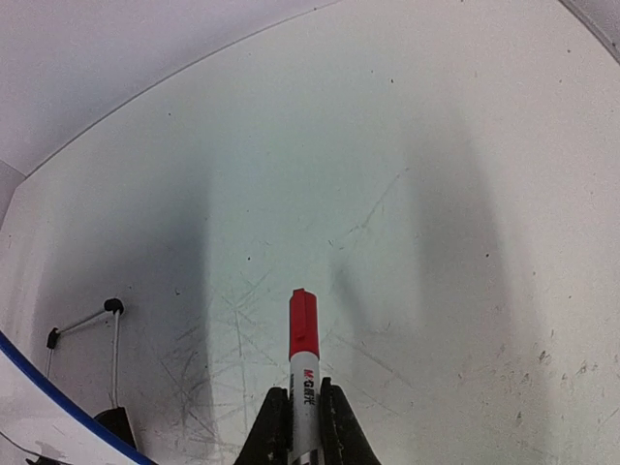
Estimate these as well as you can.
| shallower of the spot at <489, 132> and the spot at <60, 395> | The spot at <60, 395>. |
| viewer distance to the marker @ <303, 339> | 4.2 inches. |
| camera depth of the spot at <594, 249> | 5.5 inches. |
| camera depth of the spot at <538, 67> | 7.7 inches. |
| the spot at <369, 128> camera distance | 9.3 inches. |
